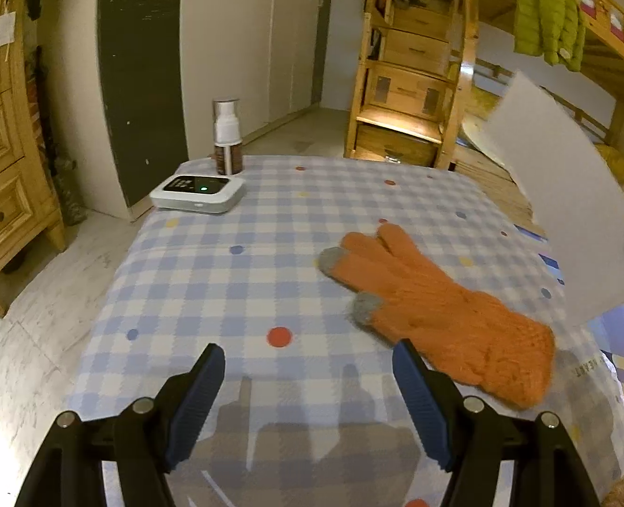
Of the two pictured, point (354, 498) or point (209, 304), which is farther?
point (209, 304)

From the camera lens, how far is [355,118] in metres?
1.225

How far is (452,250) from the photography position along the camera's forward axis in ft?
0.835

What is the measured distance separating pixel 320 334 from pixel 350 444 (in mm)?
70

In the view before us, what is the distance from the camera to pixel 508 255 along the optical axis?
26.1 centimetres

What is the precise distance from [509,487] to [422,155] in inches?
56.63

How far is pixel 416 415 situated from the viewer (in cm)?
8.2

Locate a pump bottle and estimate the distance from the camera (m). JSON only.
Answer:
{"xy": [227, 138], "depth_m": 0.301}

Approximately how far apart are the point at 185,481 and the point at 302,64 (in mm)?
2351

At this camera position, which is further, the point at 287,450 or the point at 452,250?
the point at 452,250

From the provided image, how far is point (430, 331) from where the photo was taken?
0.171 metres

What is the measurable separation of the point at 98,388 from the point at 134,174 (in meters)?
0.997

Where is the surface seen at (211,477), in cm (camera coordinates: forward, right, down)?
(10.1, -4.8, 10.5)

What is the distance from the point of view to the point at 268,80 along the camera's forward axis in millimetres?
1542

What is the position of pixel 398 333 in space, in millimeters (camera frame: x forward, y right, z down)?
(169, 54, 49)

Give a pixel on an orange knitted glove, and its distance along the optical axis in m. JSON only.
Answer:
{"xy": [441, 307], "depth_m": 0.188}

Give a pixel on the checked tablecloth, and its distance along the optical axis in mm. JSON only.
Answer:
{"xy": [262, 265], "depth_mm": 217}

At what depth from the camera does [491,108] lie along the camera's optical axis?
163.6cm

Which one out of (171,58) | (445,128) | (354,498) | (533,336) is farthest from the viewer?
(445,128)

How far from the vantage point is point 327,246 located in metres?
0.241
